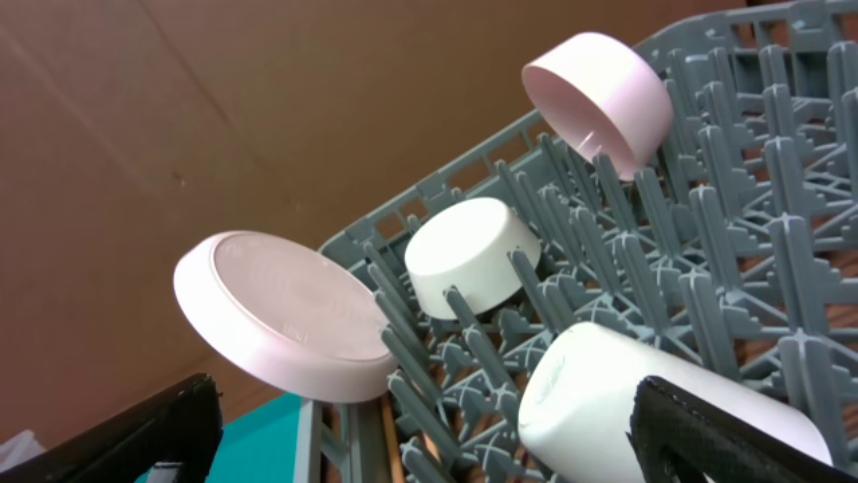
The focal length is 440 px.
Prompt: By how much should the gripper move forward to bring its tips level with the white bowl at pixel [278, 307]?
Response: about 0.175 metres

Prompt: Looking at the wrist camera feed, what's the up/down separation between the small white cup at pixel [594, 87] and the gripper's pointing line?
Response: 0.044 metres up

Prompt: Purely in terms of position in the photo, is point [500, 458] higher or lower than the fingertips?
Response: lower

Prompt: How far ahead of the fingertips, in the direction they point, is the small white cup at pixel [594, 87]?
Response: about 0.223 metres

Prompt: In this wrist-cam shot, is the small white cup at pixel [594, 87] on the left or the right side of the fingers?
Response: right

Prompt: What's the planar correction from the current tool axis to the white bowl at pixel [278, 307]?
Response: 0.100 metres to the left, then 0.092 metres down

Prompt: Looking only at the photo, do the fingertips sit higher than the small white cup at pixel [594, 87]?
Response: no

